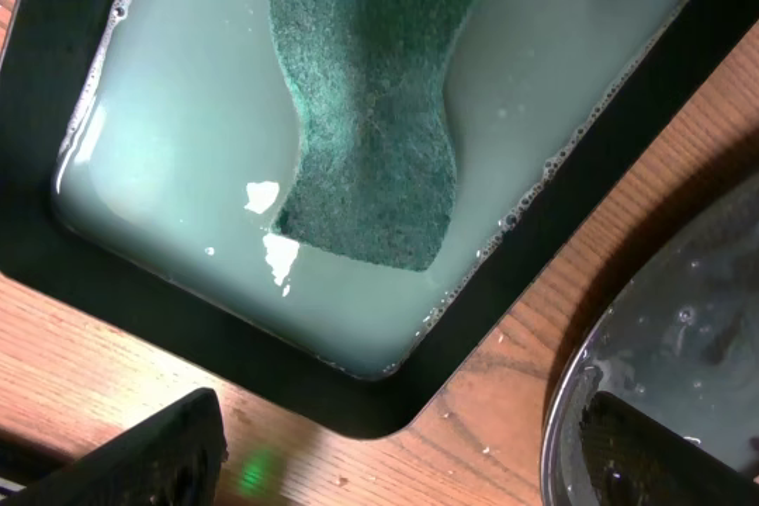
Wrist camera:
Input: To bring the green sponge at (370, 141) to the rectangular tray at (231, 368), should the robot move it toward the left or the right side of the image? Return JSON.
Output: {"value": "left"}
Input: The rectangular tray at (231, 368) won't move. To reach it, does the green sponge at (370, 141) go up or down in the image? Return JSON.
Output: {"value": "down"}
